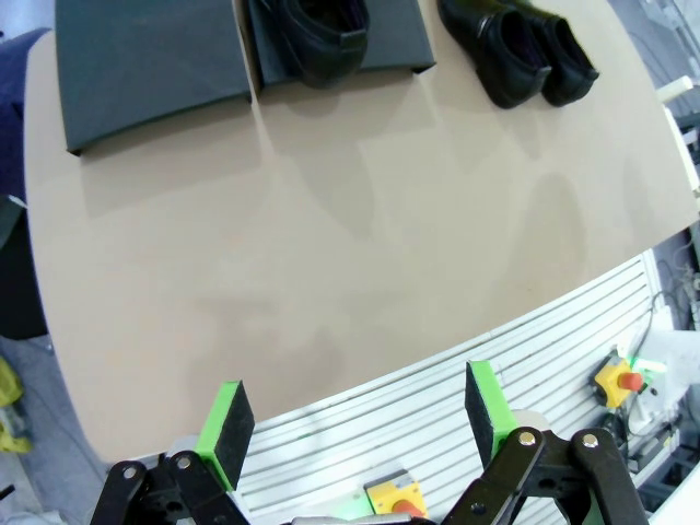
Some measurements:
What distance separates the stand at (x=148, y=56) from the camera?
around 34 centimetres
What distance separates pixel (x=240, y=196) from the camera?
around 44 centimetres
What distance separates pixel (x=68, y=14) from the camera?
around 30 centimetres
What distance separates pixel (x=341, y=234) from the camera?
around 46 centimetres
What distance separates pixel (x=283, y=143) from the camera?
around 45 centimetres
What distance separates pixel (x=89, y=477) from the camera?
around 111 centimetres
